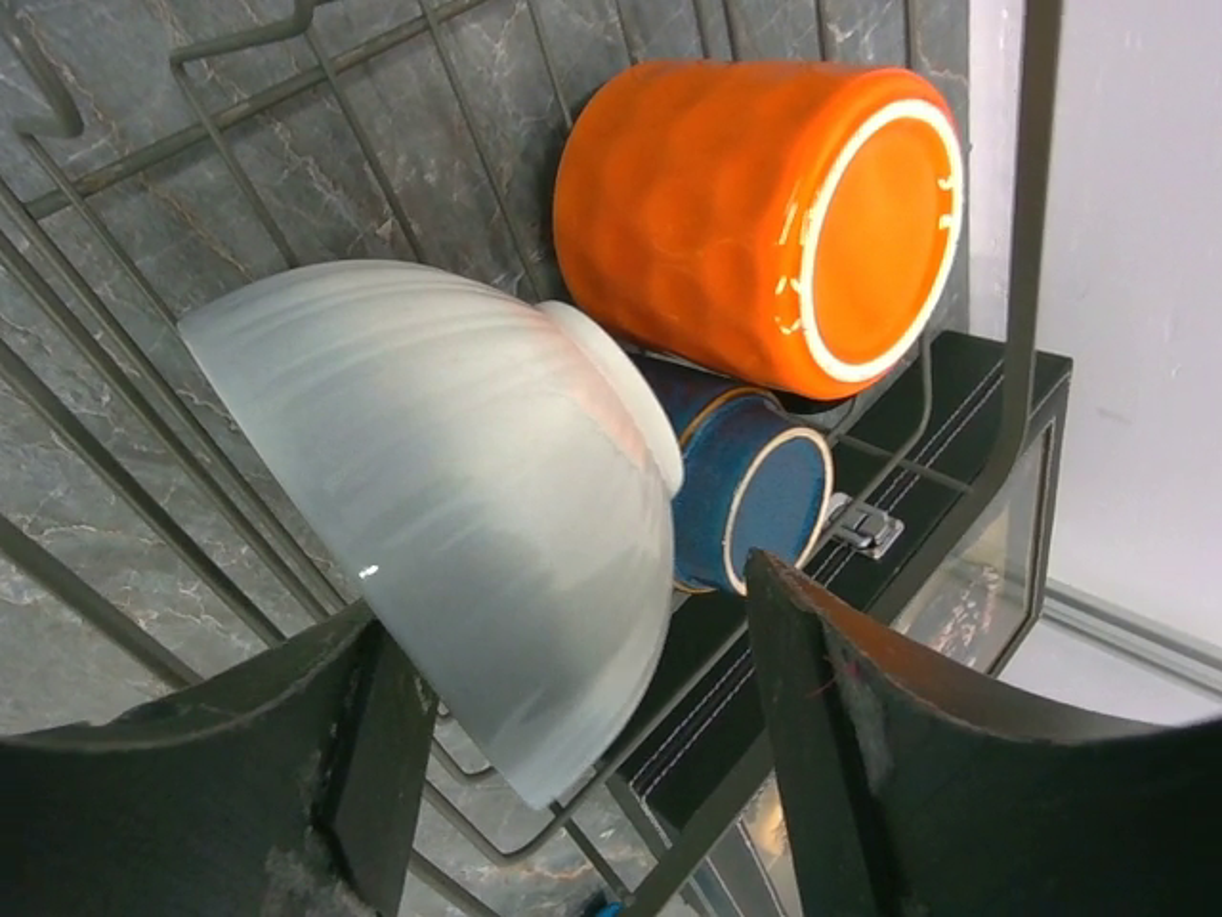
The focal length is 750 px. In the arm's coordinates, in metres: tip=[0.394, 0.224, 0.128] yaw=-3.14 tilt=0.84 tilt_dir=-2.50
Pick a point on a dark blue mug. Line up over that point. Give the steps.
Dark blue mug: at (757, 469)
Where the gripper would land: (598, 564)
Error right in the picture ≈ 0.064 m
Error up in the picture ≈ -0.001 m
Picture right, in the arm's axes = (cos(yaw), sin(yaw)) = (cos(-3.14), sin(-3.14)) = (-1.000, -0.002)
Picture up, in the arm's axes = (-sin(yaw), cos(yaw)) = (0.002, -1.000)
Move = error right * picture right + error up * picture up = 0.064 * (-1.000, -0.002) + (-0.001) * (0.002, -1.000) = (-0.064, 0.001) m
Goal = tip + move = (0.394, 0.224) + (-0.064, 0.001) = (0.330, 0.225) m
Distance to move = sqrt((-0.064)^2 + 0.001^2) = 0.064 m
Already lined up (within 0.02 m)? 0.064 >= 0.02, so no
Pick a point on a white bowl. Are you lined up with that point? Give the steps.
White bowl: at (472, 447)
Where the gripper would land: (598, 564)
Error right in the picture ≈ -0.030 m
Error up in the picture ≈ 0.035 m
Picture right, in the arm's axes = (cos(yaw), sin(yaw)) = (cos(-3.14), sin(-3.14)) = (-1.000, -0.002)
Picture up, in the arm's axes = (-sin(yaw), cos(yaw)) = (0.002, -1.000)
Move = error right * picture right + error up * picture up = -0.030 * (-1.000, -0.002) + 0.035 * (0.002, -1.000) = (0.030, -0.035) m
Goal = tip + move = (0.394, 0.224) + (0.030, -0.035) = (0.424, 0.189) m
Distance to move = sqrt(0.030^2 + (-0.035)^2) = 0.046 m
Lined up (within 0.02 m)? 0.046 >= 0.02, so no
